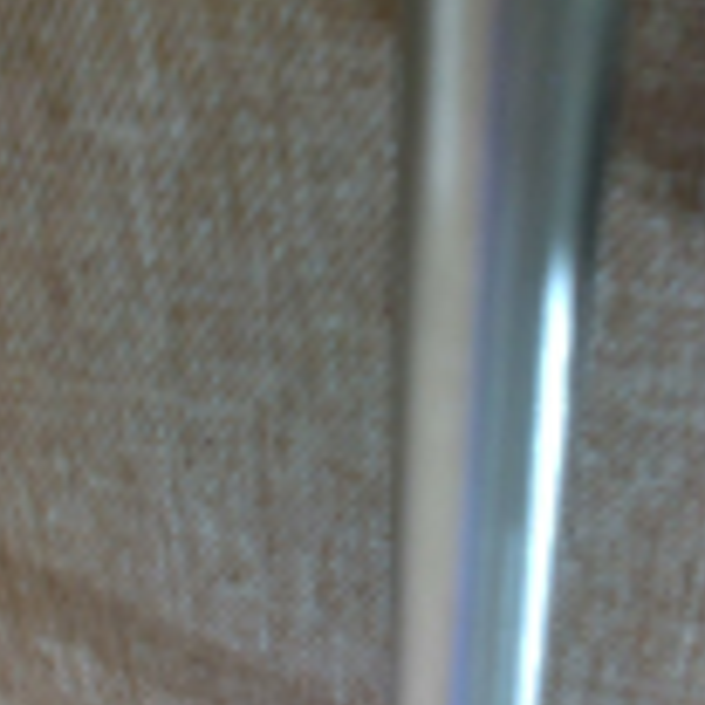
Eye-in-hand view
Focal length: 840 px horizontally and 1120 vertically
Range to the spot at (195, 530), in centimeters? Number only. 8.7
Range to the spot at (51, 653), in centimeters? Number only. 9.9
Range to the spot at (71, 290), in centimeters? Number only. 7.7
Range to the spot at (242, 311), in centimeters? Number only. 7.5
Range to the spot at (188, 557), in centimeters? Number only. 8.9
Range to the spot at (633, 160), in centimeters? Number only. 6.6
